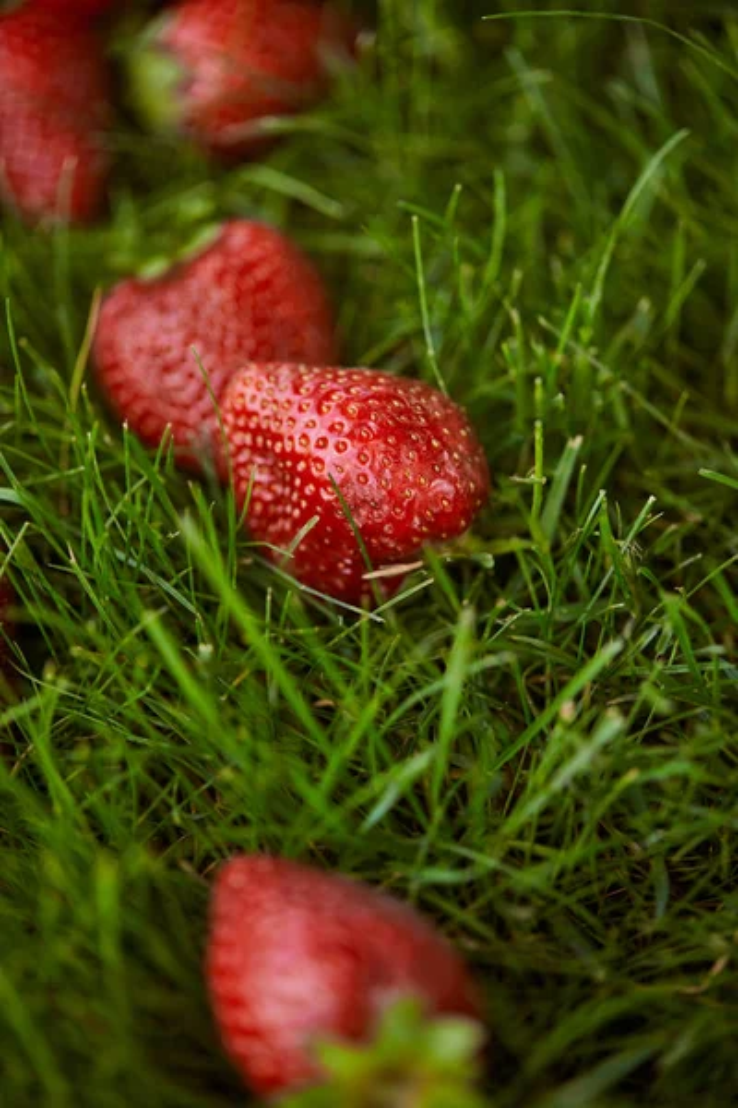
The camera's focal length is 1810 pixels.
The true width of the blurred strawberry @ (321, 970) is 3.5 cm.
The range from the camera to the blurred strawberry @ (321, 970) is 22.2 cm.
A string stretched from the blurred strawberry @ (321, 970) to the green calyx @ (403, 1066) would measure 1.6 cm.
